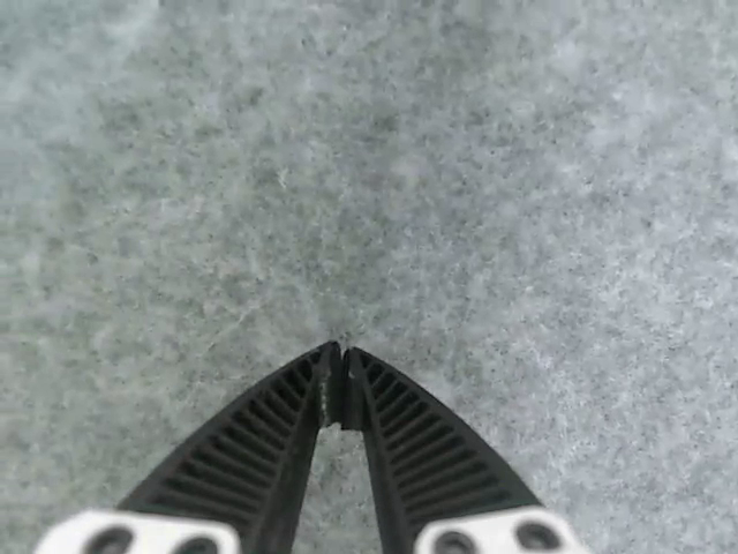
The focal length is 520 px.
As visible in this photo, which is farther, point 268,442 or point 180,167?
point 180,167

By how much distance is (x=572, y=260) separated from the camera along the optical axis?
14.8cm

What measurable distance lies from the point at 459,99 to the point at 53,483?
144mm

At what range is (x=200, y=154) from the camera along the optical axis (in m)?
0.132

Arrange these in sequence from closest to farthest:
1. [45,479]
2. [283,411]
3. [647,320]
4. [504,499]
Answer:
[504,499]
[283,411]
[45,479]
[647,320]

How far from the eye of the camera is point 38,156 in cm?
12.7

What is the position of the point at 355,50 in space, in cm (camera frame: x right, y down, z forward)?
(-0.6, -6.0, 13.8)

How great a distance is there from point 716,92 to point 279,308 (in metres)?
0.141

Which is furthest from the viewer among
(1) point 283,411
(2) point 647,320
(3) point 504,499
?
(2) point 647,320

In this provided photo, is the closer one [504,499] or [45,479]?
[504,499]

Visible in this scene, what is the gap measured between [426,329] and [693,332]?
0.080 metres

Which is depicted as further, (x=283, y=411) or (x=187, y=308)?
(x=187, y=308)

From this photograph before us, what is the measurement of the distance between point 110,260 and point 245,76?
57 millimetres

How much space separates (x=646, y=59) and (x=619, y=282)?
65 mm

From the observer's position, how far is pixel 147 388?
13.1 centimetres

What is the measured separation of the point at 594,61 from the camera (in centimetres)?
14.8

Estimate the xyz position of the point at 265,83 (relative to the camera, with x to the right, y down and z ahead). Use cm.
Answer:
(-2.9, -5.0, 13.5)

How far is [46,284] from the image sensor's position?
12.8 centimetres

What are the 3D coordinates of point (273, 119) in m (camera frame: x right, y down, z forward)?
(-0.027, -0.041, 0.135)

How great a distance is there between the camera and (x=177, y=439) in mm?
132

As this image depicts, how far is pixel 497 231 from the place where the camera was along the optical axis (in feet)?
0.473

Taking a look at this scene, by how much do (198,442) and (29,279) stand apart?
7.1cm

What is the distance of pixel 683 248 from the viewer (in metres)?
0.152
